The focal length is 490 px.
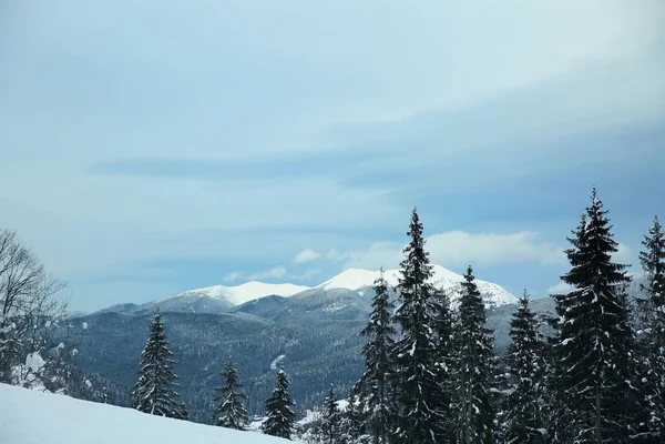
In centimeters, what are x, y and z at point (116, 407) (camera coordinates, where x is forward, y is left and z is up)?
(1881, 831, -716)

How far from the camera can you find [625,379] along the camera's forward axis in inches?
1001

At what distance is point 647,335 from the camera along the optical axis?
31906 mm

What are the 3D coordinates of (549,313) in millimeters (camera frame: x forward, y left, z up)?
(35500, -15770, -6655)

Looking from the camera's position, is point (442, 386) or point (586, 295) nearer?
point (586, 295)

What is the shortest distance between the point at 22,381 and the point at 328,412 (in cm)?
3733

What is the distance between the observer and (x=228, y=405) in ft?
153

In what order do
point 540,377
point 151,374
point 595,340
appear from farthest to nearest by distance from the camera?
point 151,374
point 540,377
point 595,340

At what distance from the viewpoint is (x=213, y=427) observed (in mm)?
19984

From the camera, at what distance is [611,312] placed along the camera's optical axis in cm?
2450

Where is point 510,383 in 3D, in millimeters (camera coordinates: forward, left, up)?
(38250, -13950, -12646)

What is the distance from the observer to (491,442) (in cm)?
3484

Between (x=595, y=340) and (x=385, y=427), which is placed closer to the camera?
(x=595, y=340)

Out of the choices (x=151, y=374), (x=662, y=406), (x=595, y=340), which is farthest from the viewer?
(x=151, y=374)

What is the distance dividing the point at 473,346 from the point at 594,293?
358 inches

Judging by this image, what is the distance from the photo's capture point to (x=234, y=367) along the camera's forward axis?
1905 inches

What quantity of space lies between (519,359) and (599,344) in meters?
11.6

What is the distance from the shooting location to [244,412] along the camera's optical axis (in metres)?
47.8

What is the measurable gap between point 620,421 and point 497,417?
45.3 ft

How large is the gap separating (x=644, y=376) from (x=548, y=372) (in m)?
5.93

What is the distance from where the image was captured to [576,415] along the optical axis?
1132 inches

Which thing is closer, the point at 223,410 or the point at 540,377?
the point at 540,377

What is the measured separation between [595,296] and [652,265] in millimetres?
8304
